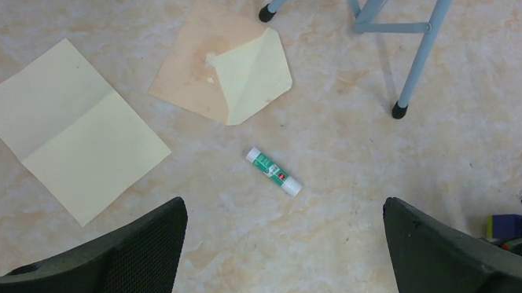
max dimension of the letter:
21 cm
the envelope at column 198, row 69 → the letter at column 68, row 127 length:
18 cm
